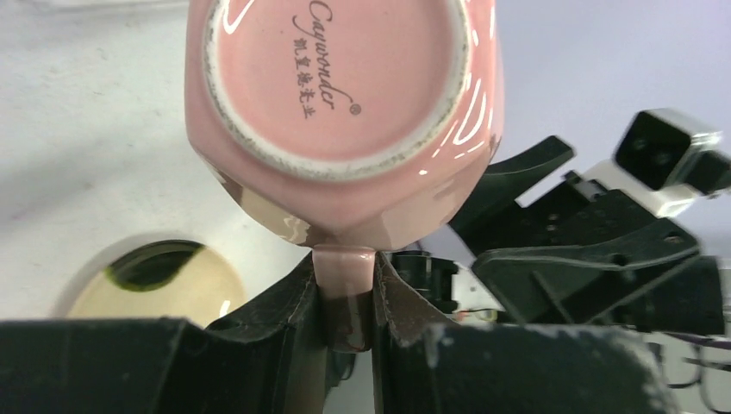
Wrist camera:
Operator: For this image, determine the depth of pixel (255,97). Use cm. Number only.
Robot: 8.0
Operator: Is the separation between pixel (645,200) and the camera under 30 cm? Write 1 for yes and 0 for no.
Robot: 1
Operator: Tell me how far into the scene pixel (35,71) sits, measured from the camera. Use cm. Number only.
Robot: 23.5
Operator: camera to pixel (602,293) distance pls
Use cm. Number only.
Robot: 20.0
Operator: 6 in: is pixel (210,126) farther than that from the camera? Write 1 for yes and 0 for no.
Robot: 0
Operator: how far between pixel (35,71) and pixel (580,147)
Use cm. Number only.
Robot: 67.8
